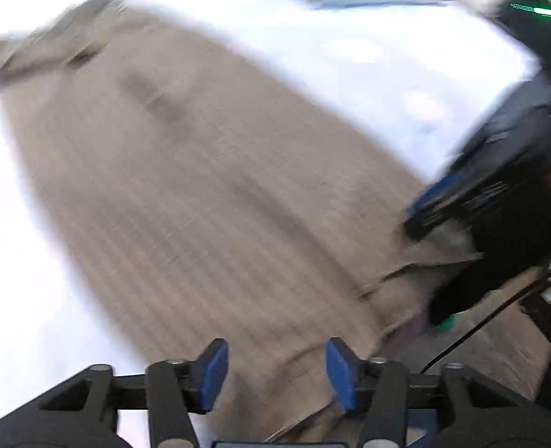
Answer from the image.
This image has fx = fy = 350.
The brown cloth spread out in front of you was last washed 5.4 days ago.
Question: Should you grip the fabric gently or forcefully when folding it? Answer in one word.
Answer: Gently

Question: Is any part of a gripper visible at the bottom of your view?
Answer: Yes, dark gripper parts are visible.

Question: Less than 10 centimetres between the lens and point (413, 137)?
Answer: No.

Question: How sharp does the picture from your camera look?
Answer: Rather blurry and soft

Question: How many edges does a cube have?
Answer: Twelve edges

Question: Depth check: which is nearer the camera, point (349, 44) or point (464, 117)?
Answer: Point (464, 117).

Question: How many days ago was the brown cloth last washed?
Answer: The brown cloth was last washed 5.4 days ago.

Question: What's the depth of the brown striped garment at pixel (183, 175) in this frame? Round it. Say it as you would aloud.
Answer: Twenty-eight centimetres.

